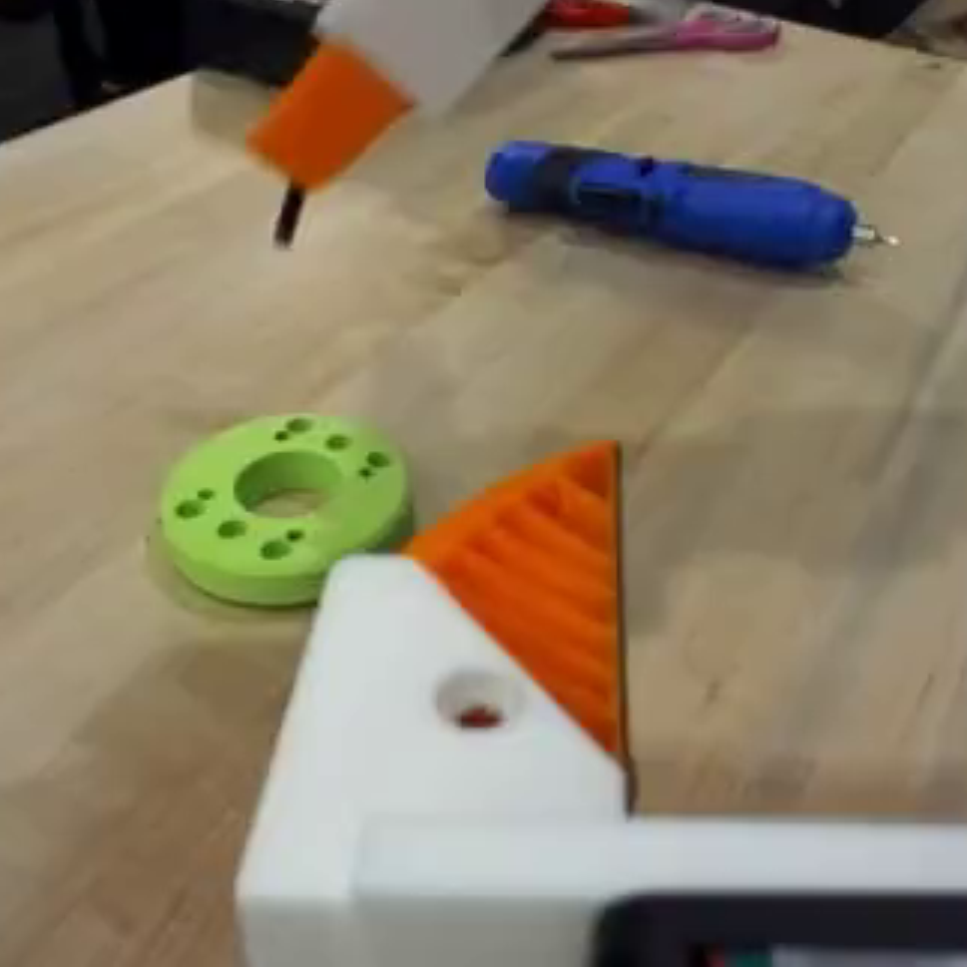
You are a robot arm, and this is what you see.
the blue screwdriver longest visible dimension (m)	0.235
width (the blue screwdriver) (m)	0.043
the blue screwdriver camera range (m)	0.575
